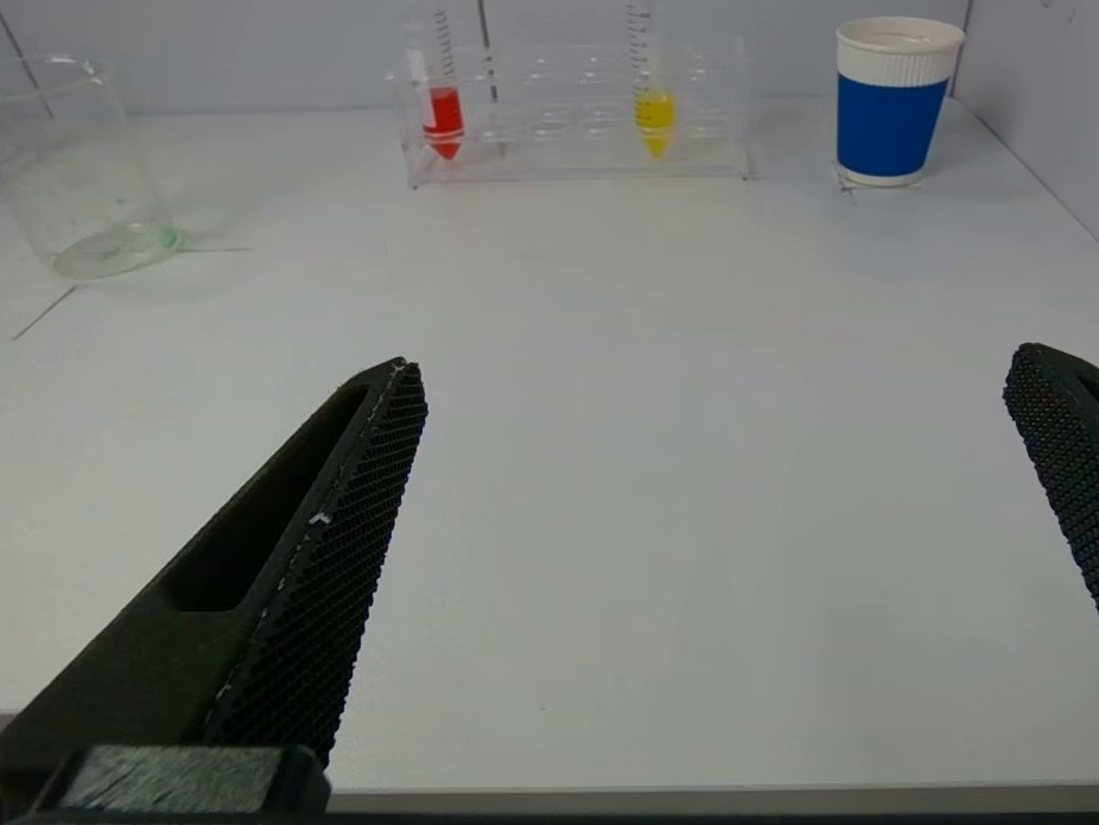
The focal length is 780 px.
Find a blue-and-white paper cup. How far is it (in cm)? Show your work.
Location: (895, 57)
Endpoints: (838, 101), (942, 101)
Size in pixels = 942 - 838 = 104 px
True size ~ 6.2 cm
Depth = focal length * true size / size in pixels = 780 * 6.2 / 104 = 46.5 cm
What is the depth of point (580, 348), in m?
0.37
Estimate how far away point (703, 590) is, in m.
0.26
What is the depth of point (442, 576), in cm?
26.5
